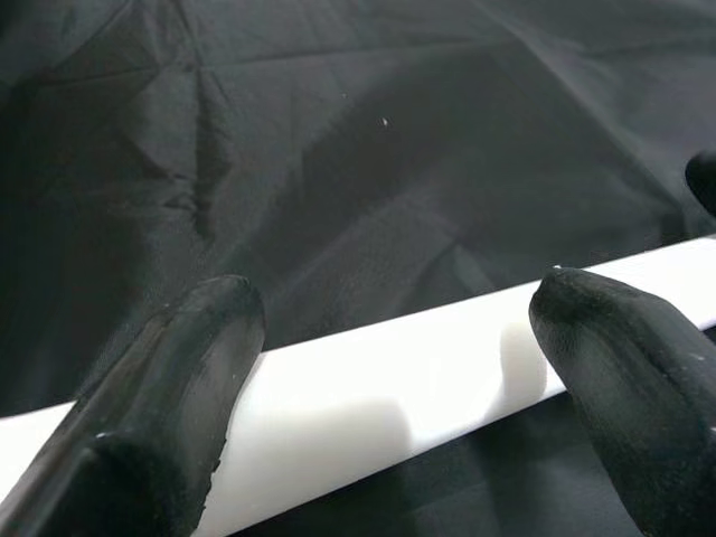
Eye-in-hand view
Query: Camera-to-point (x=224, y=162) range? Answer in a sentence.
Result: By my estimate, point (x=224, y=162) is 194 mm from the camera.
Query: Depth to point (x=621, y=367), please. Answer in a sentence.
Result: By my estimate, point (x=621, y=367) is 70 mm from the camera.
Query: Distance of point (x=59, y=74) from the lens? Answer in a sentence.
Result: The z-distance from the camera to point (x=59, y=74) is 224 mm.
